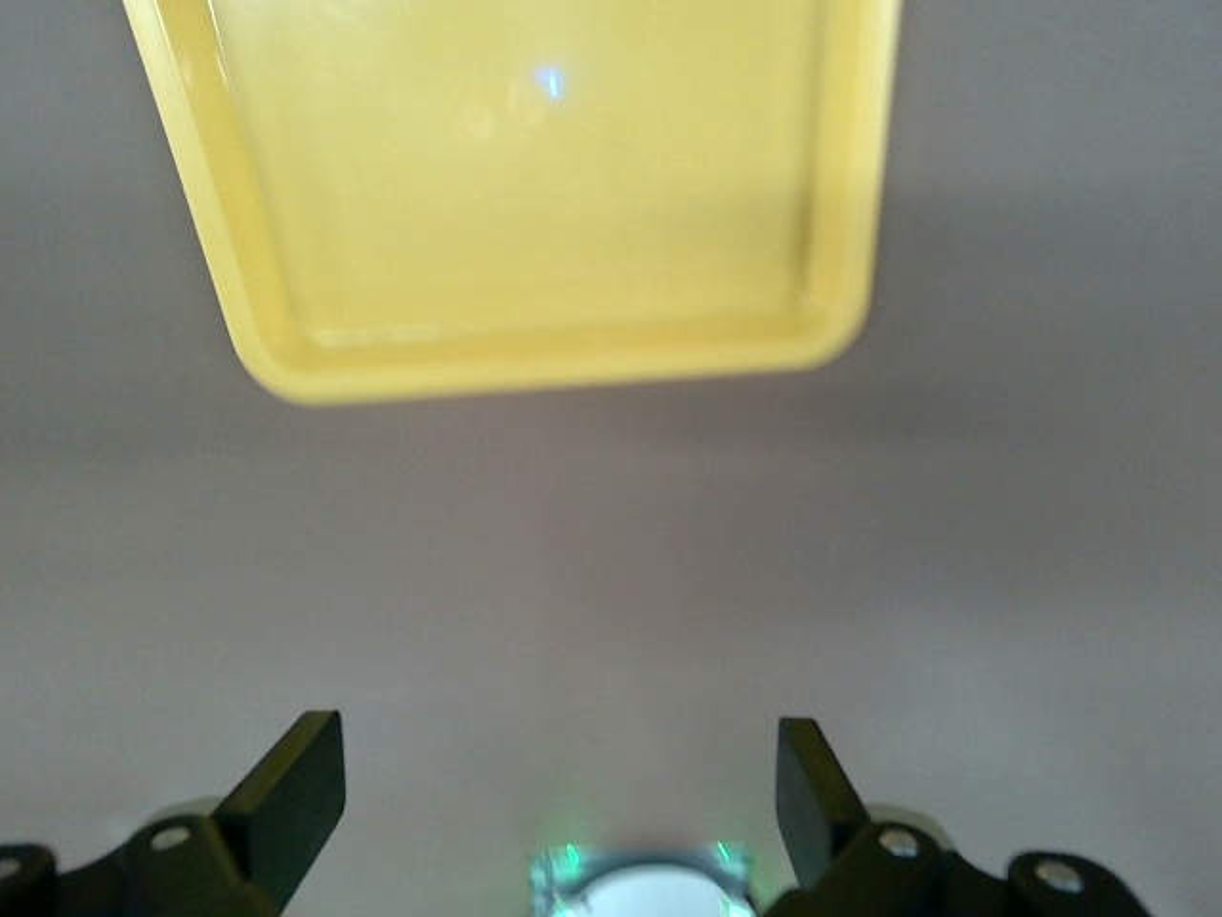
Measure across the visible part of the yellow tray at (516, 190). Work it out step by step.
Actual size: about 33.5 cm
Edge pixels: (188, 203), (879, 203)
Apparent size = 879 - 188 = 691 px
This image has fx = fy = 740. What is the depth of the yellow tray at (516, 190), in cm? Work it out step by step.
Depth = focal length * actual size / apparent size = 740 * 33.5 / 691 = 35.9 cm
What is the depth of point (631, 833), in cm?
62.6
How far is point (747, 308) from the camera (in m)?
0.418
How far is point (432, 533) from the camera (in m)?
0.472
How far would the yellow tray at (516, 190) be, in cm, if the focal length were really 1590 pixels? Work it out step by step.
Depth = focal length * actual size / apparent size = 1590 * 33.5 / 691 = 77.1 cm
